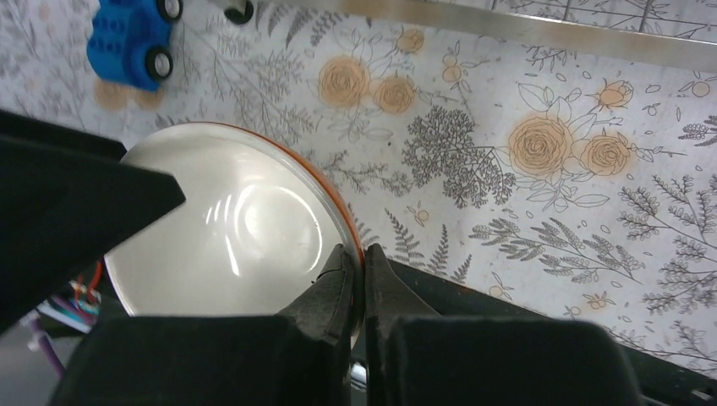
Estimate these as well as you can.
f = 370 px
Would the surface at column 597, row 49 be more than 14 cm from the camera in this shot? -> yes
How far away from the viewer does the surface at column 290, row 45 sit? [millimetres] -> around 283 mm
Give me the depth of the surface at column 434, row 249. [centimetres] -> around 26.3 cm
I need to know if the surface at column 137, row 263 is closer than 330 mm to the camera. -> yes
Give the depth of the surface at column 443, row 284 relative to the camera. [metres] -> around 0.265 m
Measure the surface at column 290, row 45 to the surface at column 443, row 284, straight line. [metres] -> around 0.216 m
